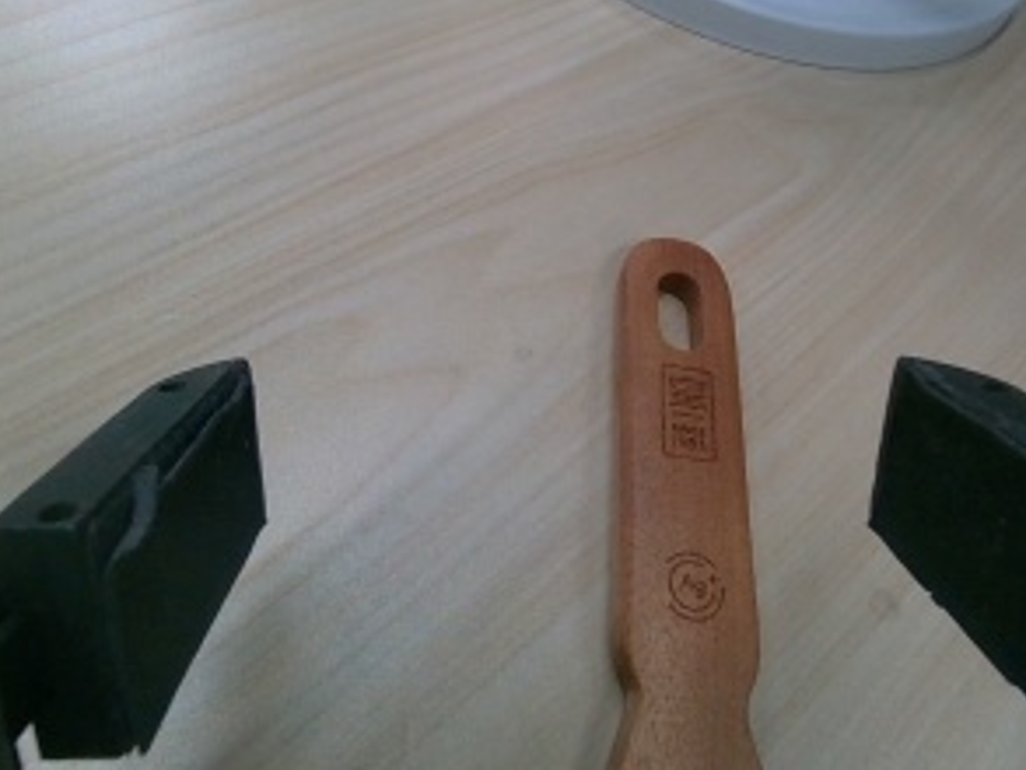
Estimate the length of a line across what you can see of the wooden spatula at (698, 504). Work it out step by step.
Actual span ~ 2.5 cm
Endpoints: (618, 504), (747, 504)
Span in the image = 747 - 618 = 129 px
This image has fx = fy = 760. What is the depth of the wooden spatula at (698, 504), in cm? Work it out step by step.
Distance = focal length * actual span / span in the image = 760 * 2.5 / 129 = 14.7 cm
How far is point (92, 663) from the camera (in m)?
0.063
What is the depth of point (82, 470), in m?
0.069
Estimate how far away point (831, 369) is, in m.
0.172
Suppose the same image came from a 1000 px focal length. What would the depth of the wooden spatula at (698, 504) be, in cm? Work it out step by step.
Distance = focal length * actual span / span in the image = 1000 * 2.5 / 129 = 19.4 cm
